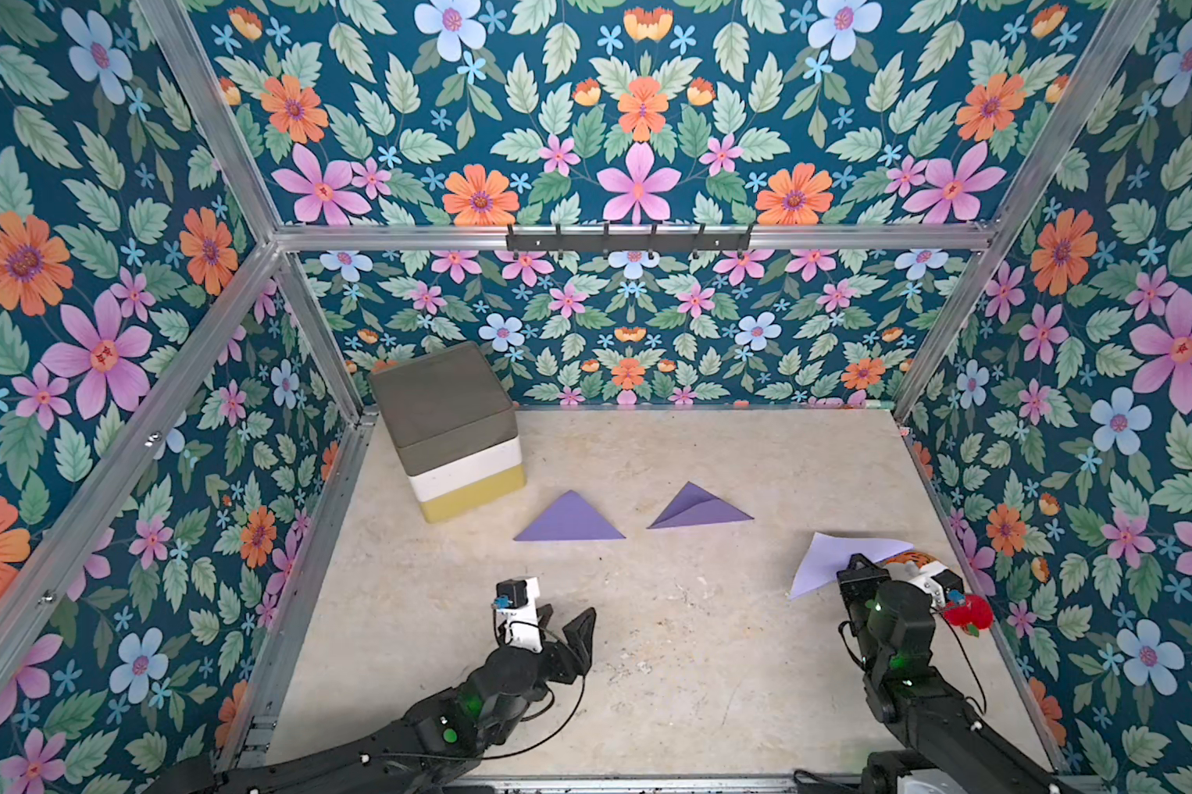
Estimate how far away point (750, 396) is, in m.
1.247
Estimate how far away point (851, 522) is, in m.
1.057
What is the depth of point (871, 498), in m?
1.091
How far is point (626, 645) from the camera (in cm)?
90.6
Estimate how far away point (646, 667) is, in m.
0.882
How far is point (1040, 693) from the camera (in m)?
0.883
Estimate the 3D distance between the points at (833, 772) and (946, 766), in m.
0.257
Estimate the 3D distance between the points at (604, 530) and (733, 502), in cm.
24.8
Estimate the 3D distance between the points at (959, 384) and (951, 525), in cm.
26.9
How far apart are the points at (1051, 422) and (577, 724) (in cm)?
84.1
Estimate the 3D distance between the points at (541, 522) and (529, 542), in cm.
4.4
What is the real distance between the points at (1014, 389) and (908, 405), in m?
0.292
